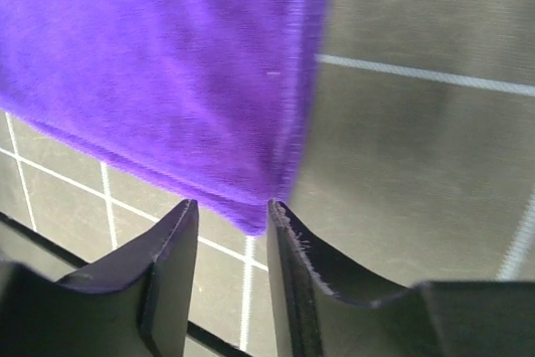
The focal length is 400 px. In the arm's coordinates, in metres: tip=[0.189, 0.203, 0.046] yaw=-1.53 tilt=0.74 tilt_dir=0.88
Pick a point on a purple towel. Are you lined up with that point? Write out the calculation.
Purple towel: at (154, 46)
Where the gripper would land if lowered straight down: (268, 184)
Gap right in the image ≈ -0.058 m
Gap up in the image ≈ 0.053 m
Image right, in the arm's axes = (cos(yaw), sin(yaw)) = (cos(-1.53), sin(-1.53)) = (0.041, -0.999)
Image up, in the arm's axes = (-sin(yaw), cos(yaw)) = (0.999, 0.041)
Move = gap right * image right + gap up * image up = -0.058 * (0.041, -0.999) + 0.053 * (0.999, 0.041) = (0.051, 0.060) m
Goal = tip + move = (0.189, 0.203) + (0.051, 0.060) = (0.240, 0.263) m
Length of the move = sqrt(0.051^2 + 0.060^2) = 0.079 m
Lined up (within 0.02 m)? 0.079 >= 0.02, so no
